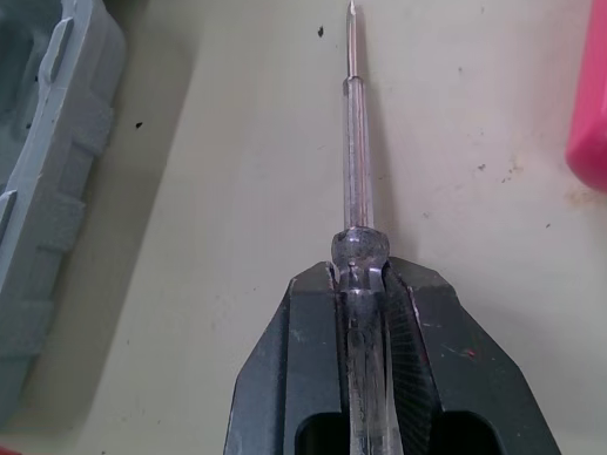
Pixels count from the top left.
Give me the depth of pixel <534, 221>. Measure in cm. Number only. 9.8
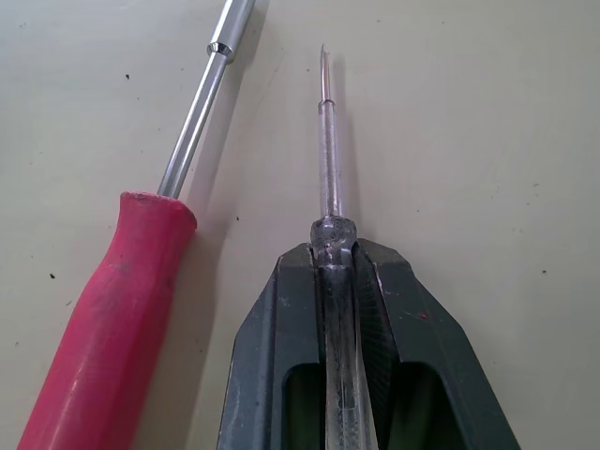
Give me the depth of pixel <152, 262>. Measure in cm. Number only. 9.2
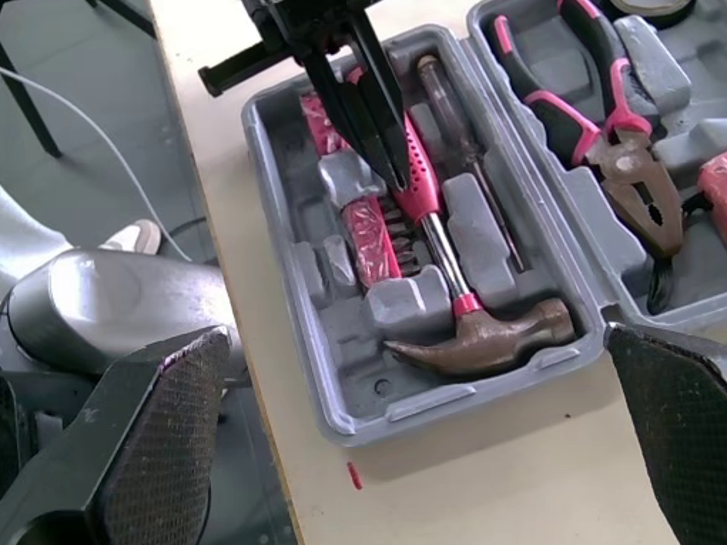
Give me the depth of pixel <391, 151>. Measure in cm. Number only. 25.0
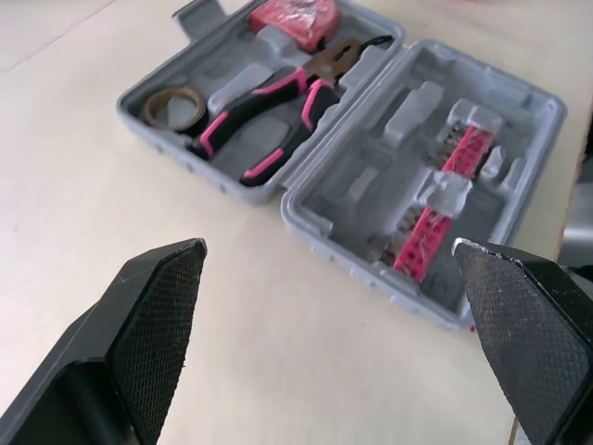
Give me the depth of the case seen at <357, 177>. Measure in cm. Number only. 22.8
